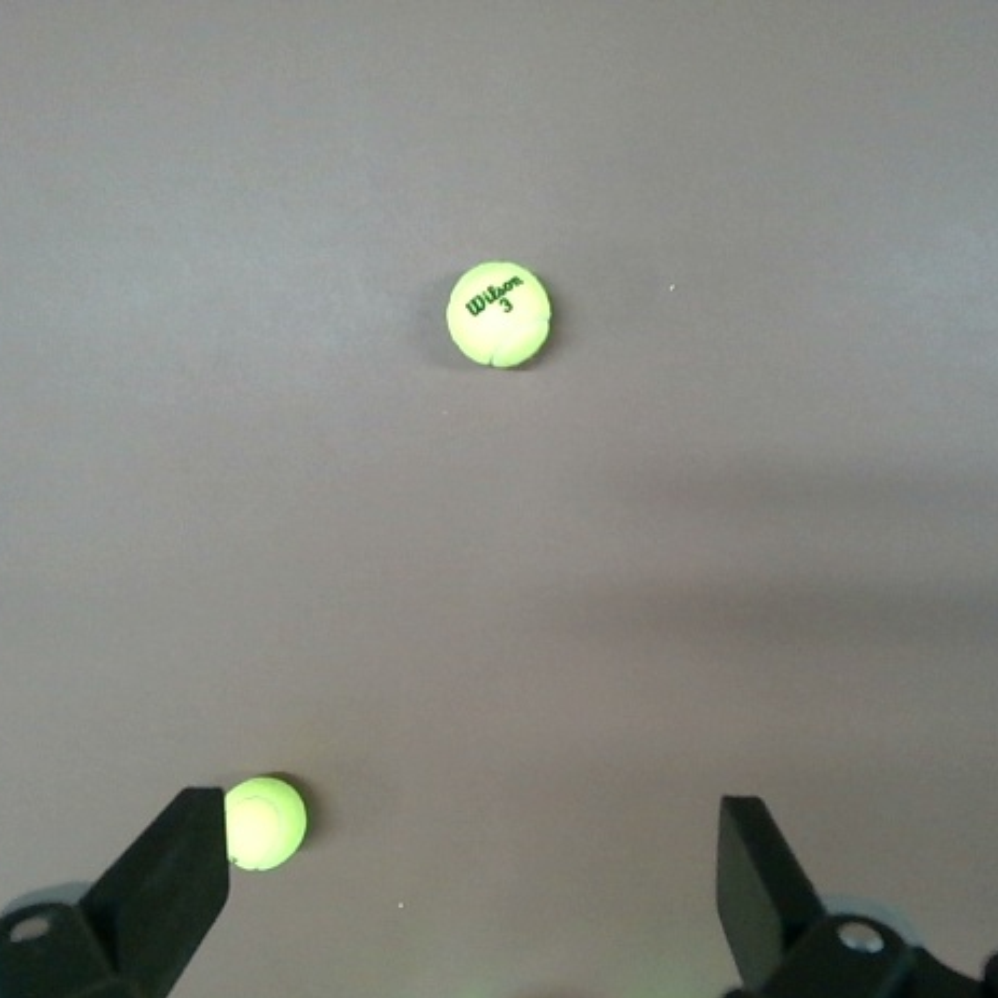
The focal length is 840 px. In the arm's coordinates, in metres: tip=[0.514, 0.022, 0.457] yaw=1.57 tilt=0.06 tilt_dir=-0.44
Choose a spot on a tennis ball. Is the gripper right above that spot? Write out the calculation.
Tennis ball: pixel (499, 307)
Spot straight below the gripper: (529, 519)
Error right in the picture ≈ -0.015 m
Error up in the picture ≈ 0.146 m
Picture right, in the arm's axes = (cos(yaw), sin(yaw)) = (cos(1.57), sin(1.57)) = (0.001, 1.000)
Picture up, in the arm's axes = (-sin(yaw), cos(yaw)) = (-1.000, 0.001)
Move = error right × picture right + error up × picture up = -0.015 × (0.001, 1.000) + 0.146 × (-1.000, 0.001) = (-0.146, -0.015) m
New position = tip + move = (0.514, 0.022) + (-0.146, -0.015) = (0.368, 0.007) m
Length of the move = √((-0.146)² + (-0.015)²) = 0.147 m
Lined up (within 0.02 m)? 0.147 ≥ 0.02, so no
